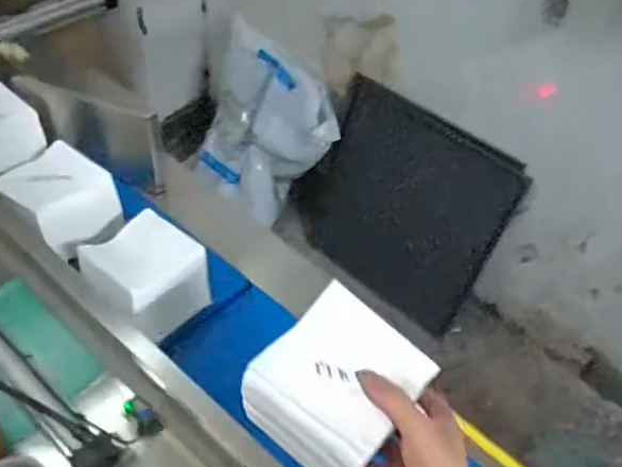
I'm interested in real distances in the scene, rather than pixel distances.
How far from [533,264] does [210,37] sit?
112.4cm

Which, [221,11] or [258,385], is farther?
[221,11]

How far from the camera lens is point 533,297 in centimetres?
166.0

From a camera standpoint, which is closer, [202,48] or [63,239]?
[63,239]

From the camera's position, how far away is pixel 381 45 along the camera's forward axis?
1.567 metres

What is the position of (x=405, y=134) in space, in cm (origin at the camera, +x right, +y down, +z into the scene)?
(25.3, -26.4, 164.8)

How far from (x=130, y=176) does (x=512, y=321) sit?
1148 millimetres

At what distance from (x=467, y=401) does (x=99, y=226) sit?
4.153 feet

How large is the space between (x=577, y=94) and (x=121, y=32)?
1258 millimetres

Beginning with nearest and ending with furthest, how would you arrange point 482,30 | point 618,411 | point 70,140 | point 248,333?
point 248,333 → point 70,140 → point 482,30 → point 618,411

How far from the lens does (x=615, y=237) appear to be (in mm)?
1447

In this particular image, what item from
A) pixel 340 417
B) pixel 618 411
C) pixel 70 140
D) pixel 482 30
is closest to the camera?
pixel 340 417

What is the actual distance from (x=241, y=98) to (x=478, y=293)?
2.889ft

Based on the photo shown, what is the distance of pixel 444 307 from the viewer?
1.798 metres

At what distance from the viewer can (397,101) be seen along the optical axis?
1.623 m

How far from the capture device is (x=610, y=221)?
4.709 feet

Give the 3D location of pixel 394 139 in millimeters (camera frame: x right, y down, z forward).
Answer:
(225, -253, 1670)

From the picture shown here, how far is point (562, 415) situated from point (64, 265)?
1333mm

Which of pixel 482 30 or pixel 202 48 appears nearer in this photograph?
pixel 482 30

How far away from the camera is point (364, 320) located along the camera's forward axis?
0.520 meters

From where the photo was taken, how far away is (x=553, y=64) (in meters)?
1.309

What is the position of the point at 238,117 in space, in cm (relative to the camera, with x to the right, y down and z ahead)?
(-21.2, -33.9, 181.2)

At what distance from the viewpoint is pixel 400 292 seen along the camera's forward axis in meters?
1.835
